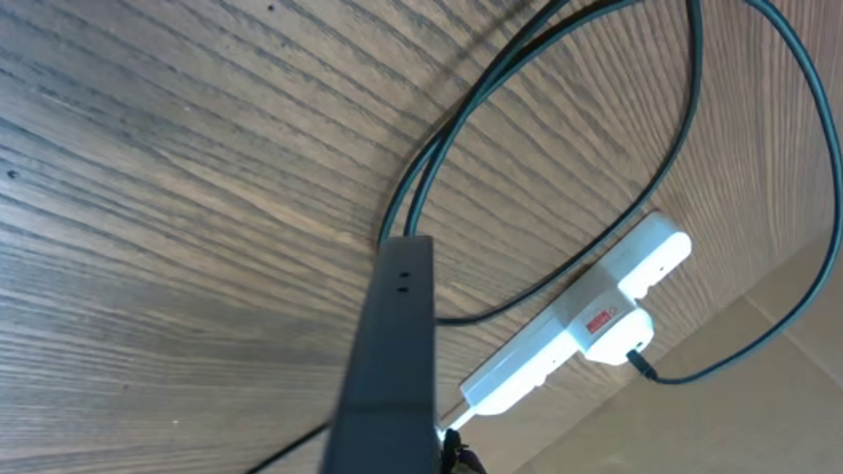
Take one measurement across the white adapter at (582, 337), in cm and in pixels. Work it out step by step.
True size ~ 19.7 cm
Endpoints: (500, 412), (689, 242)
Size in the image = sqrt((689 - 500)**2 + (412 - 242)**2) = 254 px
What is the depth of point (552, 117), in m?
0.241
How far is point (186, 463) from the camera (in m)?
0.308
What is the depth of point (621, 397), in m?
0.724
